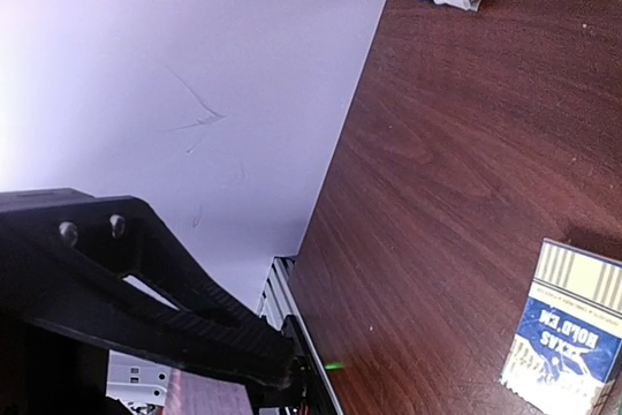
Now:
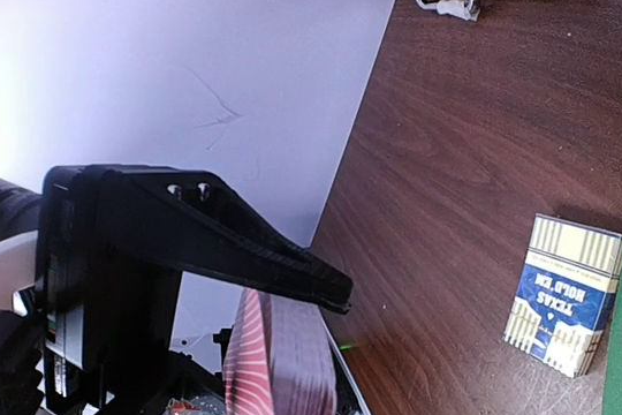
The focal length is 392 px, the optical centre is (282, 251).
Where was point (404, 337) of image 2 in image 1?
[392, 363]
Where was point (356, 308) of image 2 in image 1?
[341, 326]
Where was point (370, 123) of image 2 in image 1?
[360, 125]
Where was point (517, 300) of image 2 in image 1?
[517, 338]
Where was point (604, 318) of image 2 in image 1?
[618, 366]
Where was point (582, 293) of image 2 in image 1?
[594, 337]
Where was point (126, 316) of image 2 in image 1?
[27, 379]
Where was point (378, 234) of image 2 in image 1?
[366, 248]
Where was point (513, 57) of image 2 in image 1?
[519, 51]
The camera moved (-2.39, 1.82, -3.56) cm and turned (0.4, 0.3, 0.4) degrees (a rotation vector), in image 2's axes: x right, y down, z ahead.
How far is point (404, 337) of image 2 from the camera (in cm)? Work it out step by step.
Same point in image 1: (392, 363)
Lens distortion: too large to triangulate
Depth by eye ≈ 37.0 cm
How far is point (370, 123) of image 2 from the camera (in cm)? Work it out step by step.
Same point in image 1: (360, 125)
Lens distortion: too large to triangulate
Depth by eye ≈ 46.5 cm
